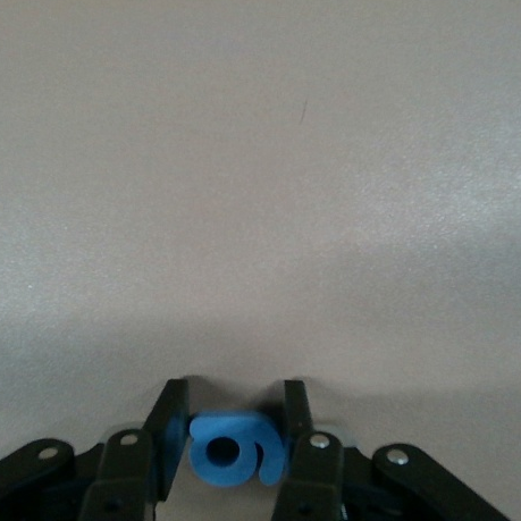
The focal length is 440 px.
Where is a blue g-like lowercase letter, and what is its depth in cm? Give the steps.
Pixel: (249, 431)
Edge pixels: (238, 411), (238, 485)
Apparent span = 485 - 411 = 74 px
Physical span: about 2.4 cm
Distance from the camera = focal length * physical span / apparent span = 440 * 2.4 / 74 = 14.3 cm
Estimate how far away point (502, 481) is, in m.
0.149
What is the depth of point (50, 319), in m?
0.159
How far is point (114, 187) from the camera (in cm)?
16.2
